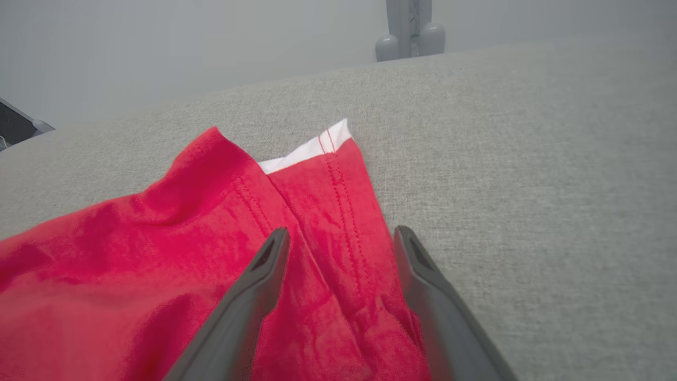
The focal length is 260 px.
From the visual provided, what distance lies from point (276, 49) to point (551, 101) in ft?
1.429

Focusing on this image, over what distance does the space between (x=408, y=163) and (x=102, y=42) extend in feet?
2.113

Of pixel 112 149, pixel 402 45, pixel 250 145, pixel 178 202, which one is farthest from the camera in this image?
pixel 402 45

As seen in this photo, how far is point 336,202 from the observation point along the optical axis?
12.6cm

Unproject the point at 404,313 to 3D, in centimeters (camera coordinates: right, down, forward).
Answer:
(2.5, 3.7, 9.5)

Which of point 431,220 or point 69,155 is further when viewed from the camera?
point 69,155

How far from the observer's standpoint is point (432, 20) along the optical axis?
383 mm

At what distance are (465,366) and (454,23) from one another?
0.479 m

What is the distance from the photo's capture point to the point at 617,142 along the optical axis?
0.111 m

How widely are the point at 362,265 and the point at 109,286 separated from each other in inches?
4.90

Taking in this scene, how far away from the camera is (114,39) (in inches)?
17.83

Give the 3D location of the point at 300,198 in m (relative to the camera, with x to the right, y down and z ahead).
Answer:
(-0.019, -0.006, 0.131)

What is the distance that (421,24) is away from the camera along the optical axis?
1.276 feet

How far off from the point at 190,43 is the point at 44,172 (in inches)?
13.03

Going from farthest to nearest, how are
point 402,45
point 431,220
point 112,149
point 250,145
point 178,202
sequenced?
point 402,45 > point 112,149 > point 250,145 > point 178,202 > point 431,220

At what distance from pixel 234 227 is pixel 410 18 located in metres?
0.422

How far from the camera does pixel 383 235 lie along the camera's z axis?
0.111m

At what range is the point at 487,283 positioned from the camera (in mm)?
94

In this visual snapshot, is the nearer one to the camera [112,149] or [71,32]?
[112,149]

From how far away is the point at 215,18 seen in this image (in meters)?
0.408

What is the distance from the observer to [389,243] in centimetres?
10.9

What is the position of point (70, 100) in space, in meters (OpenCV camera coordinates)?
(-0.644, -0.266, 0.596)
